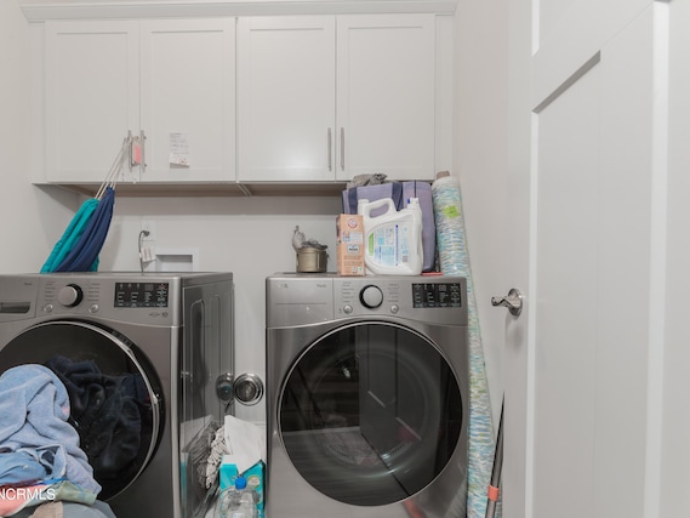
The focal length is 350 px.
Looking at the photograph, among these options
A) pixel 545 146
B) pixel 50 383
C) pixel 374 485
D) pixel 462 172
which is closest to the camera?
pixel 545 146

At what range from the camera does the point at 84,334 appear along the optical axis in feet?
3.53

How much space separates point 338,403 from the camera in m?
1.16

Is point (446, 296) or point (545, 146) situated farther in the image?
point (446, 296)

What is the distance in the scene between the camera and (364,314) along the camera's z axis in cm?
117

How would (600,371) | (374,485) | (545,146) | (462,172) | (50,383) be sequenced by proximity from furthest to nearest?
(462,172)
(374,485)
(50,383)
(545,146)
(600,371)

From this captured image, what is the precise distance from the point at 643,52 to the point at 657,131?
0.38 ft

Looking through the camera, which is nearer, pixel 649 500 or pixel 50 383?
pixel 649 500

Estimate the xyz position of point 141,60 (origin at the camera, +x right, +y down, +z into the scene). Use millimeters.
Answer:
(-898, -873, 1488)

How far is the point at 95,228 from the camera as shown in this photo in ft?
4.74

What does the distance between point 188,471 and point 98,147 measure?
1.38 metres

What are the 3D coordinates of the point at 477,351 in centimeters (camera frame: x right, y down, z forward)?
(46, 33, 124)

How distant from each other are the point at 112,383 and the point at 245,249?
0.90 m

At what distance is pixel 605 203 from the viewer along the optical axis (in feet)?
1.85

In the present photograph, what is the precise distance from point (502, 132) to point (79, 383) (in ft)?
5.07

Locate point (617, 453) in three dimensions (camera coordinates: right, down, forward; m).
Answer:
(0.41, 0.29, 0.53)

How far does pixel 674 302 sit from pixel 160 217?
196 cm

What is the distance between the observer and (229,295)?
1.67 meters

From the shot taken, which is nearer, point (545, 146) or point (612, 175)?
point (612, 175)

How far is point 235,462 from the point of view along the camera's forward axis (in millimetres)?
1306

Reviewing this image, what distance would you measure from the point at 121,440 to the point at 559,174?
4.49 feet

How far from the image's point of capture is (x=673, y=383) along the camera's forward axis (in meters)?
0.46

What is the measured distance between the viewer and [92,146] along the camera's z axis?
1.49m
